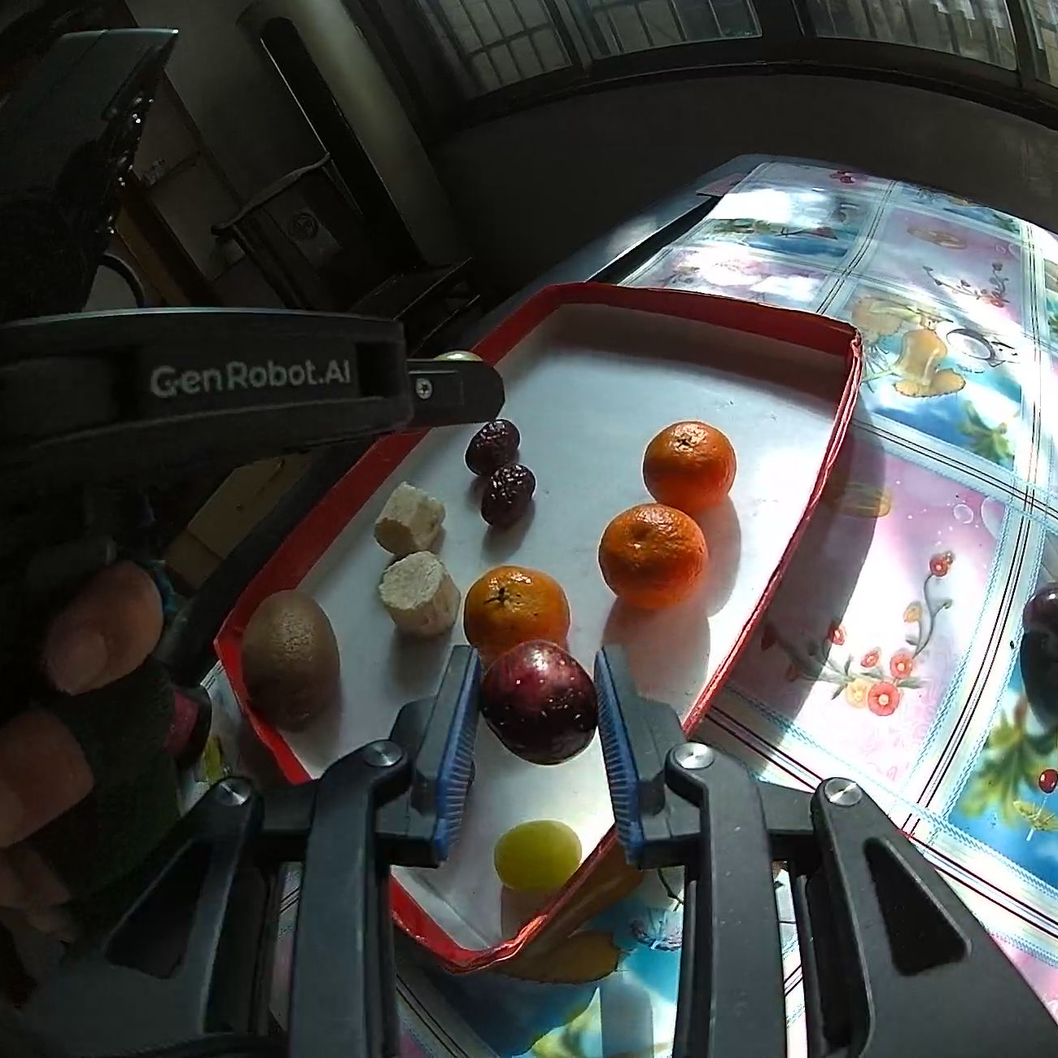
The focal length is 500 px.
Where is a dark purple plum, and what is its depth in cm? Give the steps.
Location: (537, 696)
Edges: (498, 737), (583, 669)
Span in pixels = sqrt((583 - 498)**2 + (737 - 669)**2) = 109 px
True span ~ 2.4 cm
Depth = focal length * true span / span in pixels = 500 * 2.4 / 109 = 11.0 cm
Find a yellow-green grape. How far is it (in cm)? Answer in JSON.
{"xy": [537, 857], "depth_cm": 11.9}
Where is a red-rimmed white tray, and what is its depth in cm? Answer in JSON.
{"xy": [601, 365], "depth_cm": 27.1}
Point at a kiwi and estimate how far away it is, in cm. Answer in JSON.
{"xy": [288, 644], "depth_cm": 18.0}
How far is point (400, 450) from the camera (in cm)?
26.6
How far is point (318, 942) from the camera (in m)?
0.040
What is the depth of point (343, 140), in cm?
117.1
